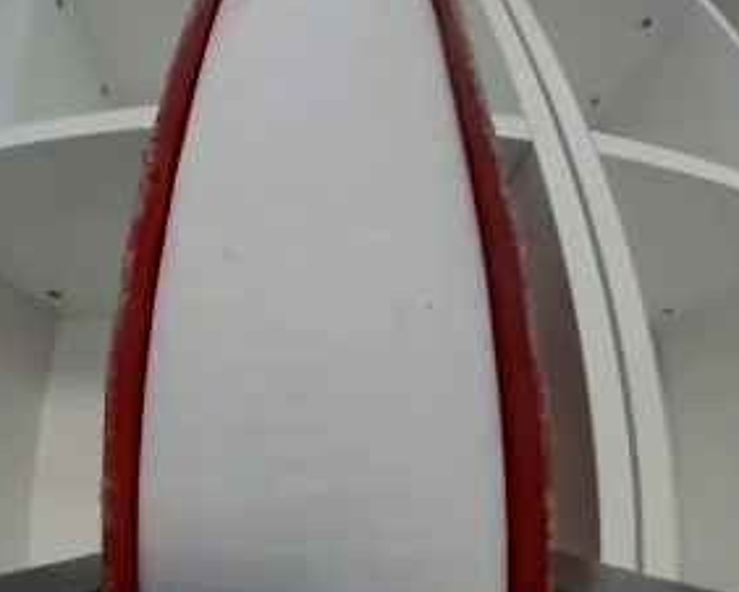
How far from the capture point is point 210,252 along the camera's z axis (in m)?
0.06

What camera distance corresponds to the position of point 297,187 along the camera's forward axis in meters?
0.07

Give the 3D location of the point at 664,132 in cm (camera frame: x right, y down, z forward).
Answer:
(34.9, -19.8, 39.9)

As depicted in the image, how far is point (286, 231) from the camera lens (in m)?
0.06

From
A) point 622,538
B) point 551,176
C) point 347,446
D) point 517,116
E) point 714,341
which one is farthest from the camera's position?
point 714,341

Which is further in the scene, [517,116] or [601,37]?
[601,37]

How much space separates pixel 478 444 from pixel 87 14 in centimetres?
55.8

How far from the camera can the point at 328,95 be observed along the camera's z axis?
7.2 centimetres

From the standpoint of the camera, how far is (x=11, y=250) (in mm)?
234

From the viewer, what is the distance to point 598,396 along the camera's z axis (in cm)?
13.1

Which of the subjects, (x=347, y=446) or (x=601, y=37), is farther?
(x=601, y=37)

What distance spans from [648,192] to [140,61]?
0.54 meters

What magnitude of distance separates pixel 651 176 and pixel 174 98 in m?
0.23

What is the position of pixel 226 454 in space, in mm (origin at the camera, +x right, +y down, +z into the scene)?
(-20, 22, 51)

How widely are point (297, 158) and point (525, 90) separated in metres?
0.18

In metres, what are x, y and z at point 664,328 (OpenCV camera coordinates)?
(0.336, 0.032, 0.395)

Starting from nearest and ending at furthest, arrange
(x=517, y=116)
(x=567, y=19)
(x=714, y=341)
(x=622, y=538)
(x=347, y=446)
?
1. (x=347, y=446)
2. (x=622, y=538)
3. (x=517, y=116)
4. (x=714, y=341)
5. (x=567, y=19)

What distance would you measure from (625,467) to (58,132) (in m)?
0.28

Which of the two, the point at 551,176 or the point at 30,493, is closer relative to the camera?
the point at 551,176

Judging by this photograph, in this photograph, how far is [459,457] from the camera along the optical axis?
0.178ft

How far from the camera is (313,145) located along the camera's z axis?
0.223 feet

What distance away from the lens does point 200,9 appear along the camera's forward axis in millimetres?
76

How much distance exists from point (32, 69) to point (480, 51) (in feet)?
1.32
